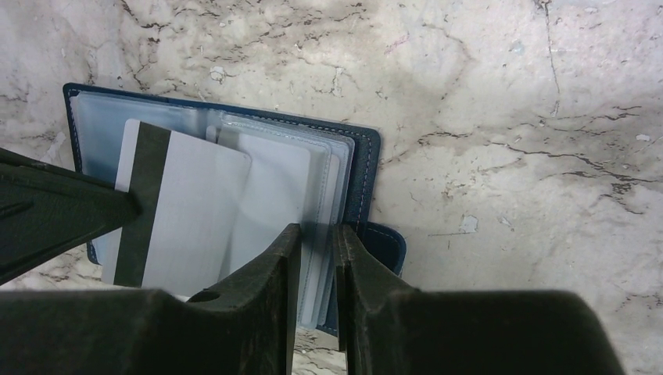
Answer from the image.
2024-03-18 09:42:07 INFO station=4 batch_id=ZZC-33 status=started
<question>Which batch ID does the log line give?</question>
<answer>The log line gives the batch ID ZZC-33.</answer>
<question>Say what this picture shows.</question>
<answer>A black gripper is working at a dark blue card holder with clear plastic sleeves, with a white card that has a dark stripe lying over it.</answer>
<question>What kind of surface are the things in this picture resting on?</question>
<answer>They are resting on a pale, marble-patterned surface with dark veins.</answer>
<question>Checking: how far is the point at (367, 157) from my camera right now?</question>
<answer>14.3 centimeters</answer>
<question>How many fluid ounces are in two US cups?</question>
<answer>Two US cups hold 16 US fluid ounces.</answer>
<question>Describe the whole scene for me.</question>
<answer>A dark blue card holder with stitched edges and clear plastic sleeves lies open on a light marble-patterned surface. A white card with a dark stripe is over its left side, and black gripper parts reach in from the left and bottom edges. The right side of the surface is empty.</answer>
